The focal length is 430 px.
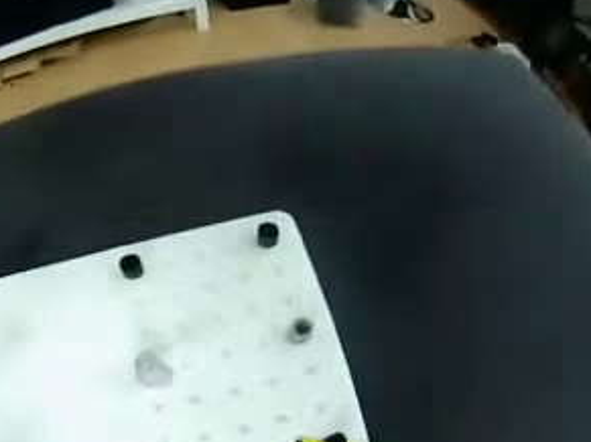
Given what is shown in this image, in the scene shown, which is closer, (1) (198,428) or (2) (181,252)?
(1) (198,428)

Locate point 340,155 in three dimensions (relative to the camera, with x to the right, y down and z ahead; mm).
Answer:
(34, -48, 313)

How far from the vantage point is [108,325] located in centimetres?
21.2

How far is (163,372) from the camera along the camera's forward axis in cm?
19.7

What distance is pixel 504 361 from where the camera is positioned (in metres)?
0.235

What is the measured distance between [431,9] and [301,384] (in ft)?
8.110

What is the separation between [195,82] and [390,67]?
0.186 meters

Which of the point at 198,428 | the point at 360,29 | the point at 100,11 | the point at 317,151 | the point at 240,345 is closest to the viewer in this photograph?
the point at 198,428

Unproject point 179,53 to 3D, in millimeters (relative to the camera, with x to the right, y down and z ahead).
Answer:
(-430, -712, 1666)

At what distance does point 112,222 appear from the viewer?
0.259 metres

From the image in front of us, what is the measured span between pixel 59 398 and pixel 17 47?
1.872 meters

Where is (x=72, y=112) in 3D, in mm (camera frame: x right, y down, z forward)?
(-181, -100, 325)

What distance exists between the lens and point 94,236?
0.252 m

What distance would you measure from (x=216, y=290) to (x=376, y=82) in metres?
0.251

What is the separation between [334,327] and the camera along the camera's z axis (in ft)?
0.753

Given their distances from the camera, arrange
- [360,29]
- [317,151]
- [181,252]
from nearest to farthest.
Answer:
[181,252]
[317,151]
[360,29]

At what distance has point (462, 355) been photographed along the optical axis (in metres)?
0.234

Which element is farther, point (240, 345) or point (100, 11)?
point (100, 11)

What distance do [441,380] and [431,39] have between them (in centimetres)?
205.6

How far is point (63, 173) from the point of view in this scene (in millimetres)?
282

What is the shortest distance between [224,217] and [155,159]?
0.241ft

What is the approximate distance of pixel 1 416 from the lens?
17.0 cm

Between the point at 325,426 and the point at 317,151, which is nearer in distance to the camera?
the point at 325,426
